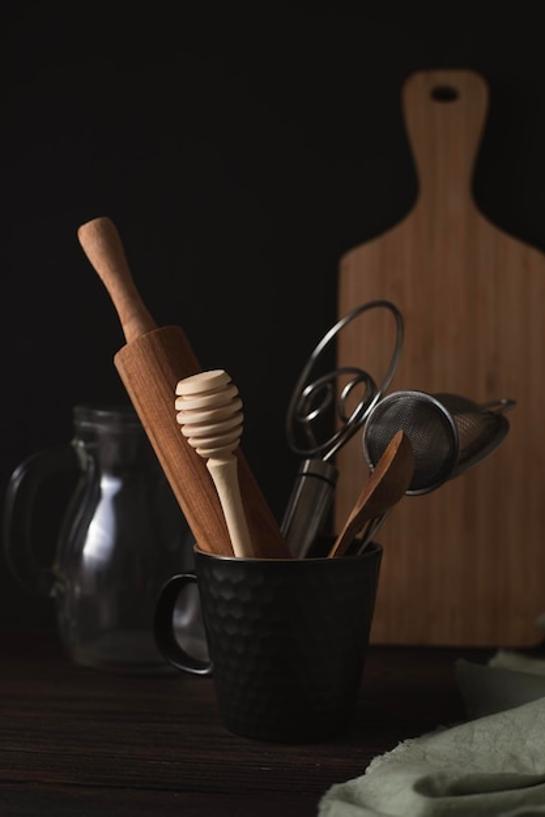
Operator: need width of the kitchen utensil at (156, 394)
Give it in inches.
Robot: I'd say 1.6 inches.
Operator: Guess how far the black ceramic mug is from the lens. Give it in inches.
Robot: I'd say 33.5 inches.
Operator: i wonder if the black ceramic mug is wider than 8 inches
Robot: No
